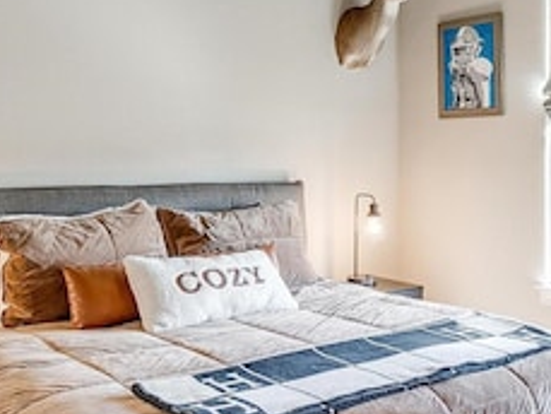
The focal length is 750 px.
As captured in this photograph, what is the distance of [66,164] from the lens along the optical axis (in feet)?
11.9

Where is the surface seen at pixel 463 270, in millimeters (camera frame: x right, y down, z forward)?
(1140, 379, 4412)

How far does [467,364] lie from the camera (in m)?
2.17

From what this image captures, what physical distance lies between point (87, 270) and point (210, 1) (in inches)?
68.2

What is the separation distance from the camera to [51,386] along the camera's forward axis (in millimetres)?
2154

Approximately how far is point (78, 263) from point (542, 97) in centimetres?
250

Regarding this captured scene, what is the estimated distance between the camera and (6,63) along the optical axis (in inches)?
137

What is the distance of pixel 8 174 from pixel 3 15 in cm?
71

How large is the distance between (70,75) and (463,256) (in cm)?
240

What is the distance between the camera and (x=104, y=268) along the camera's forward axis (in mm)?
2996

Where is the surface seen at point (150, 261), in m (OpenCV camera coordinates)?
(-0.46, 0.20, 2.98)

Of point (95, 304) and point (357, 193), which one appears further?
point (357, 193)

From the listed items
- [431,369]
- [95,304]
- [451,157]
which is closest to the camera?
[431,369]

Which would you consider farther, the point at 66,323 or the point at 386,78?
the point at 386,78

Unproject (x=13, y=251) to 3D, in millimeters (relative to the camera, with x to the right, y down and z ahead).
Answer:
(-976, 158, 3019)

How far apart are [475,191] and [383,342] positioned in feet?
6.80

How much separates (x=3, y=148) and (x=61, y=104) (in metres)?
0.32

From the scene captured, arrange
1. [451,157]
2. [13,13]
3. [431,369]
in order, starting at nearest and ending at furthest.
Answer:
[431,369] < [13,13] < [451,157]

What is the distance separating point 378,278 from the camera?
184 inches

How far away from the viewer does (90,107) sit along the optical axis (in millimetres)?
3697

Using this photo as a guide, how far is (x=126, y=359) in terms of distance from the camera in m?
2.43

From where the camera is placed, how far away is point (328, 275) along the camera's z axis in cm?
453
